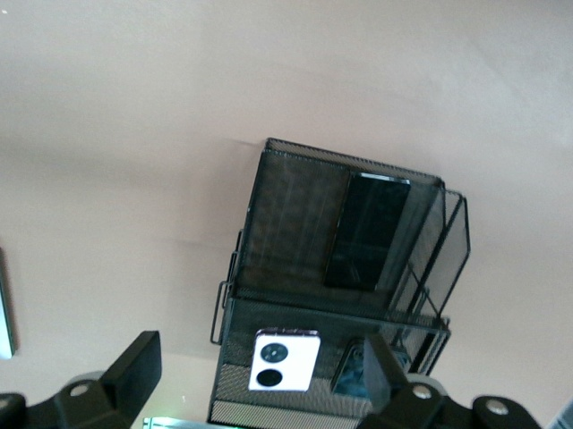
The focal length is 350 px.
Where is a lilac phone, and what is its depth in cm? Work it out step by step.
Location: (285, 360)
Edge pixels: (252, 361), (315, 361)
Apparent span = 315 - 252 = 63 px
Actual span ≈ 7.2 cm
Depth = focal length · actual span / apparent span = 350 · 7.2 / 63 = 40.0 cm
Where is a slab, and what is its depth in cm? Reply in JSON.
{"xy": [367, 231], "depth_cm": 46.6}
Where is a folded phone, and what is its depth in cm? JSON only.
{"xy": [351, 370], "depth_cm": 42.3}
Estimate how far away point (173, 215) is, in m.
0.48
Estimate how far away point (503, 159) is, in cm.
46.2
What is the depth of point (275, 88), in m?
0.42
